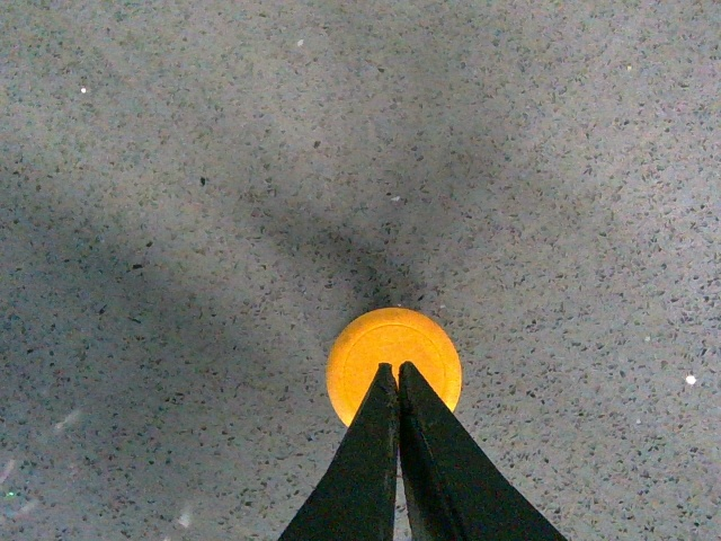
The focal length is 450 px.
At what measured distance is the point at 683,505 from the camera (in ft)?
0.615

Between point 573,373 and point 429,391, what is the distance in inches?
5.46

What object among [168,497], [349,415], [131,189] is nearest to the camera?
[349,415]

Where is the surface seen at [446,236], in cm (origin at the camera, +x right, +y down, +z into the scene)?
(4.0, -1.9, 21.0)

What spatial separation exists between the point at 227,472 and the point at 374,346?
0.110 meters

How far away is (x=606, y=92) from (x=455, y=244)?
111 mm

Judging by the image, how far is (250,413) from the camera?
0.196 m

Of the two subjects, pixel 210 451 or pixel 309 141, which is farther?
pixel 309 141

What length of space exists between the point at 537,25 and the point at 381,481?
0.246 meters

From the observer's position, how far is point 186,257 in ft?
0.682

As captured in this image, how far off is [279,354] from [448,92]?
0.496 feet

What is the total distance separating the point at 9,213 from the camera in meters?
0.212

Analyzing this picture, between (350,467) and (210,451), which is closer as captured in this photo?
(350,467)

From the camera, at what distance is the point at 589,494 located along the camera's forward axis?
18.9 cm

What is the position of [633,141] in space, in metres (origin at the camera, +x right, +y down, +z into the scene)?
(0.134, -0.066, 0.218)

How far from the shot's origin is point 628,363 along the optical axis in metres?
0.198

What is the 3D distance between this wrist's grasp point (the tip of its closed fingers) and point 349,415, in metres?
0.030

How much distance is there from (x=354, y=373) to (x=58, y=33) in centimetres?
23.9

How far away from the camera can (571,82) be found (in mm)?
224

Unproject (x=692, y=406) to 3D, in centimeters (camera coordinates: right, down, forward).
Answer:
(14.5, 5.7, 19.5)

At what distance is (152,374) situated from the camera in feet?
0.651

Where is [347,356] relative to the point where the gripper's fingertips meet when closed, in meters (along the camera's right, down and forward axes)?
(-0.012, 0.000, 0.026)

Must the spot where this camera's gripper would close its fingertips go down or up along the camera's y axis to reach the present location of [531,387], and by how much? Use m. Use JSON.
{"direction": "down", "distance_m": 0.027}

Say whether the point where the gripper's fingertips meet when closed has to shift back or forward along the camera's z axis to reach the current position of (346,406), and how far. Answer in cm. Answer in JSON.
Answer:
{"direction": "forward", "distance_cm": 2.4}

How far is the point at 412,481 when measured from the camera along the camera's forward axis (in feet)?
0.271

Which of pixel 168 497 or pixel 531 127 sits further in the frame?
pixel 531 127

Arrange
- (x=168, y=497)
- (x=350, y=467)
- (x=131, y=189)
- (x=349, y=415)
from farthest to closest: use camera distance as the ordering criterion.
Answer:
(x=131, y=189), (x=168, y=497), (x=349, y=415), (x=350, y=467)
